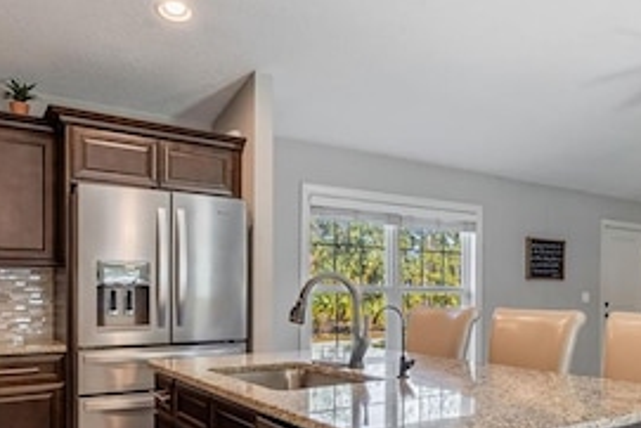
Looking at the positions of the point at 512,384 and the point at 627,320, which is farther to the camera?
the point at 627,320

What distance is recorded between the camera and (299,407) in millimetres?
1427

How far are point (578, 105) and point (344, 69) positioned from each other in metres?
1.86

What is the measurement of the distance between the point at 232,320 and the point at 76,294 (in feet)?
2.65

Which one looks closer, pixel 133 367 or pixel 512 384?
pixel 512 384

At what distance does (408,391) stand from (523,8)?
2.46 meters

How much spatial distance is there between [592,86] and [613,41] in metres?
0.60

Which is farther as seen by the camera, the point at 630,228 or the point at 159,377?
the point at 630,228

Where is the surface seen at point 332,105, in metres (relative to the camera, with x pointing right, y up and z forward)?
(0.13, 0.71, 4.36)

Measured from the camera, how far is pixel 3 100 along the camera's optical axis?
4.10m

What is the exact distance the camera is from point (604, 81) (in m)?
4.13

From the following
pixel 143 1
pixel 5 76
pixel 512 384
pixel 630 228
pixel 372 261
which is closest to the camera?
pixel 512 384

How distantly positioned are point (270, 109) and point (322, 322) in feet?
5.72

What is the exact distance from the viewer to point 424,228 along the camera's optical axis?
5.35 metres

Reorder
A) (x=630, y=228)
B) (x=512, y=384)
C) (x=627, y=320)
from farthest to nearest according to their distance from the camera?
(x=630, y=228) > (x=627, y=320) > (x=512, y=384)

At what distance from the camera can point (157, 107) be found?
4.45 metres

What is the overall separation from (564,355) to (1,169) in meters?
3.09

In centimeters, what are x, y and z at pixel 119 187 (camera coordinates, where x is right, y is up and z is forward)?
(-103, 10, 364)

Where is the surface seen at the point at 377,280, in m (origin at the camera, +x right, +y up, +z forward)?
(0.50, -0.57, 5.07)

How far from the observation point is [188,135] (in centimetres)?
390

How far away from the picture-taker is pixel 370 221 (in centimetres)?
509

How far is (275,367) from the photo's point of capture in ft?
7.63

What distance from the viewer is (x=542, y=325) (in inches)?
93.9
